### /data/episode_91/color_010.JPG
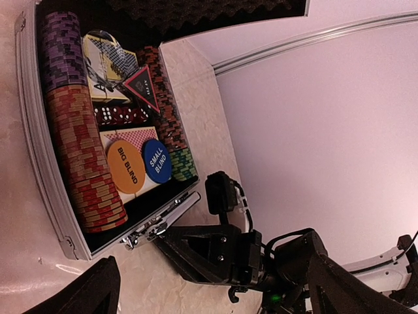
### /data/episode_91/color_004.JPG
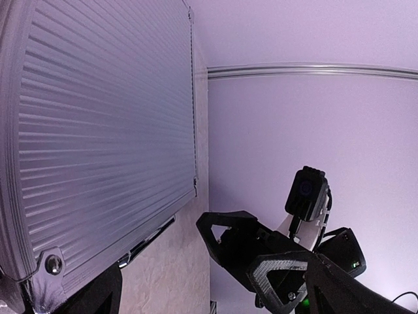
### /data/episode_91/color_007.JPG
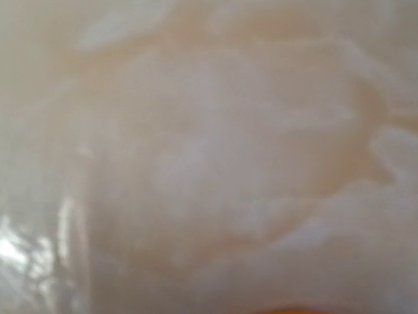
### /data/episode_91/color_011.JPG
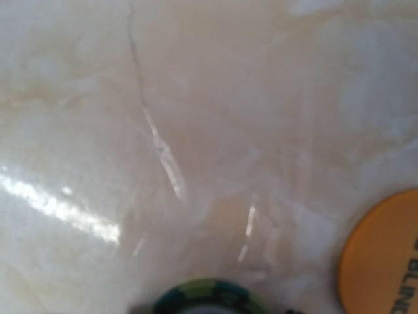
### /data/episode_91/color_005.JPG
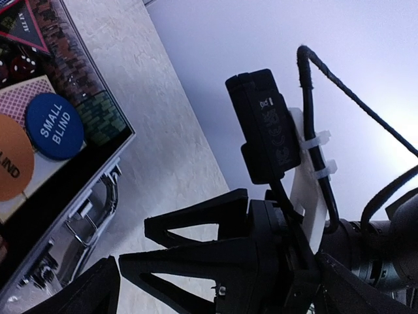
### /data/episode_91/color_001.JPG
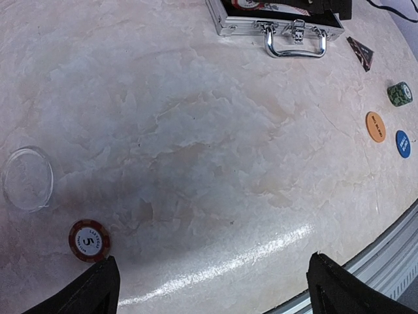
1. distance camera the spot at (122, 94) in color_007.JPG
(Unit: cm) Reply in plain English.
The spot at (122, 94) in color_007.JPG appears at a camera distance of 8.5 cm.
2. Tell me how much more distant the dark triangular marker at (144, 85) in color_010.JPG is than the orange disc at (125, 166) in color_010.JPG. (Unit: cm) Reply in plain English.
Subtracting the depth of the orange disc at (125, 166) in color_010.JPG from that of the dark triangular marker at (144, 85) in color_010.JPG gives 4.8 cm.
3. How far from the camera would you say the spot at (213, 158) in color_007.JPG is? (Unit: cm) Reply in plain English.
From where the picture was taken, the spot at (213, 158) in color_007.JPG is about 8.6 cm away.
